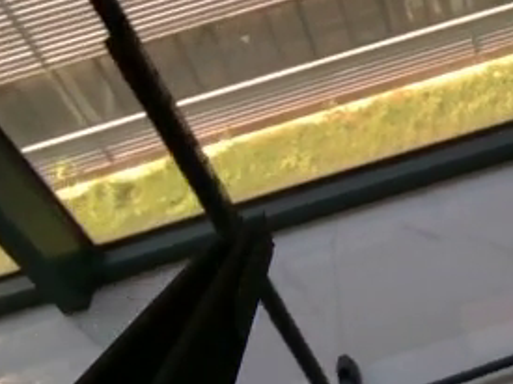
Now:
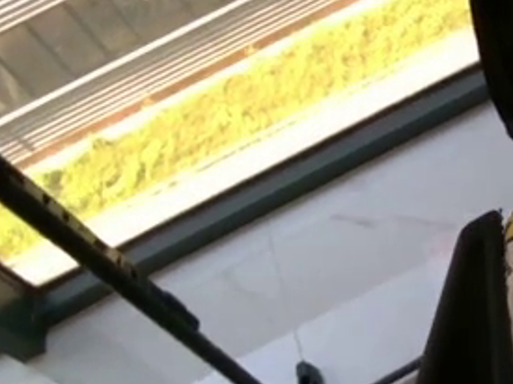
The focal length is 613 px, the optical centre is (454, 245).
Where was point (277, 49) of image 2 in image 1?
[355, 106]
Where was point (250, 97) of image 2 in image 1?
[322, 146]
